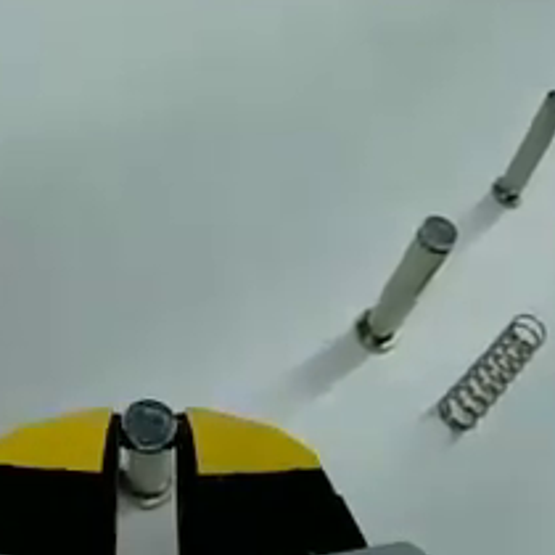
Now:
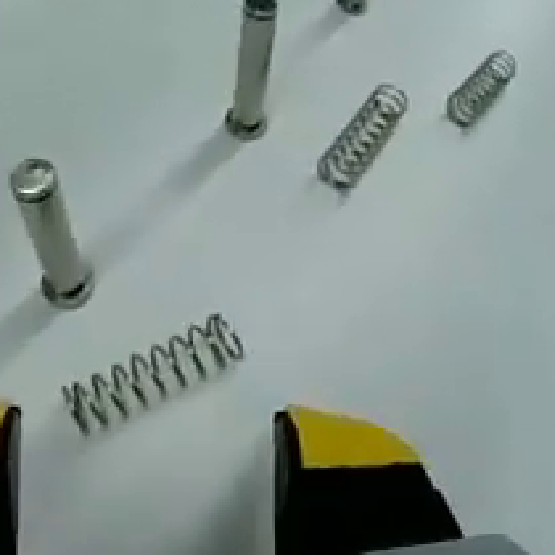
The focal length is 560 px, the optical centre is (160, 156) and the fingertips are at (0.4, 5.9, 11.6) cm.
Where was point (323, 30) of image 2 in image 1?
[476, 223]
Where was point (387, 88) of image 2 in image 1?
[528, 319]
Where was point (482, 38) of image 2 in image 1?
out of view
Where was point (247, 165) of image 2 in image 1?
[366, 381]
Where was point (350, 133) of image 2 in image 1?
[480, 368]
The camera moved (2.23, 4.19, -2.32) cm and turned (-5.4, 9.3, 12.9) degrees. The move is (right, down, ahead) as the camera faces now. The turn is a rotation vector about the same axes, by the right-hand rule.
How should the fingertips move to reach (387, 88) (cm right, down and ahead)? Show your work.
In image 1: (528, 319)
Lens distortion: too large to triangulate
Estimated depth ≈ 21.5 cm
Right of the camera ≈ 9.3 cm
Down from the camera ≈ -2.8 cm
Offset = (right, down, depth) − fingertips = (9.3, -2.8, 21.5) − (0.4, 5.9, 11.6) = (8.9, -8.7, 9.9) cm
Between the fingers? no
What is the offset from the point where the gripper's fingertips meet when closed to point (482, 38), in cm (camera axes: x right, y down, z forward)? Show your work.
In image 1: out of view, so can't triangulate
Estimated depth ≈ 25.8 cm
Right of the camera ≈ 17.2 cm
Down from the camera ≈ -6.3 cm
Offset = (right, down, depth) − fingertips = (17.2, -6.3, 25.8) − (0.4, 5.9, 11.6) = (16.8, -12.2, 14.2) cm
Between the fingers? no
